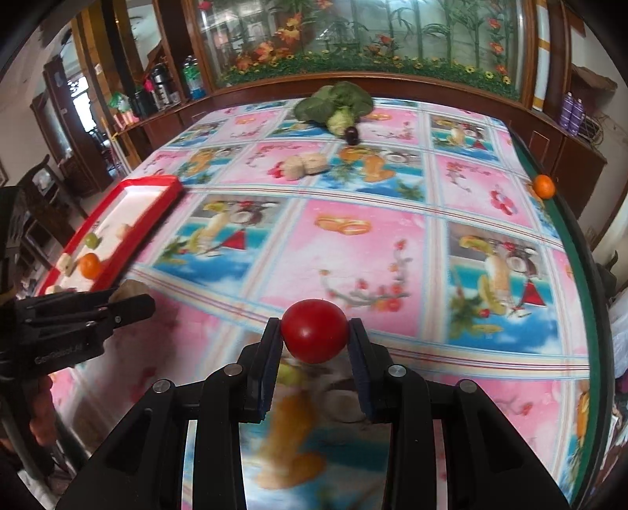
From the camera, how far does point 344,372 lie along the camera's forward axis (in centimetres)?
14.2

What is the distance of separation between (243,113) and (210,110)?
40.53 inches

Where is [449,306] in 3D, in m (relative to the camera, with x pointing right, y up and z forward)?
(0.103, -0.034, 0.157)

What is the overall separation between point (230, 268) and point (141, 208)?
9.48 inches

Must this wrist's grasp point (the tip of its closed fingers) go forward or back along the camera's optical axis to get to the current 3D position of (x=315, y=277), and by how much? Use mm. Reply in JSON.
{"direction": "forward", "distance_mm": 61}

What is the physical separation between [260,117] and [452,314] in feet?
1.693

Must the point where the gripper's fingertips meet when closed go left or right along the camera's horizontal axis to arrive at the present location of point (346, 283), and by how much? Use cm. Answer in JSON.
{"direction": "right", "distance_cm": 2.6}

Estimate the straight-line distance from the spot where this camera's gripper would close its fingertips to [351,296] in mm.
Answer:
55

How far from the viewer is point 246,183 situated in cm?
29.2

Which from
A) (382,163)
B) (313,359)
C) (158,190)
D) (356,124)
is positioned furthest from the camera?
(356,124)

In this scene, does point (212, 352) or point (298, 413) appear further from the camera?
point (212, 352)

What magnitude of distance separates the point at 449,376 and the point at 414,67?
1257 mm

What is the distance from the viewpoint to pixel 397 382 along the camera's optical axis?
2.61 inches

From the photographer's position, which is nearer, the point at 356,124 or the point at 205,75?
the point at 356,124

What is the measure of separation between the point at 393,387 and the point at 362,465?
0.087m

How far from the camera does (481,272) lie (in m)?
0.170

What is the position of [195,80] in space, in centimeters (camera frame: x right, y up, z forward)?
(-70.1, 109.5, 101.9)

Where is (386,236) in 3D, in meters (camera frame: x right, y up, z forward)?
(0.066, 0.023, 0.207)

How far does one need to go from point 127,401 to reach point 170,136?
1678 millimetres

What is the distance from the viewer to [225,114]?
52.1cm

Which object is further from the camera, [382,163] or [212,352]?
[382,163]

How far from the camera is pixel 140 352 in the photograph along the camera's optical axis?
0.161 meters

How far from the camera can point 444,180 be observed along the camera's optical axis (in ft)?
0.825

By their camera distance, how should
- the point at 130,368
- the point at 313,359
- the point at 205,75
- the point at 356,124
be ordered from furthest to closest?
the point at 205,75, the point at 356,124, the point at 130,368, the point at 313,359

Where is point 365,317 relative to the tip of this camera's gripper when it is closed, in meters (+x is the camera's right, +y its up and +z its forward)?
(0.036, -0.003, 0.035)

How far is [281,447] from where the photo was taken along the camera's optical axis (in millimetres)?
114

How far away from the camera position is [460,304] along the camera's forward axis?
0.157 meters
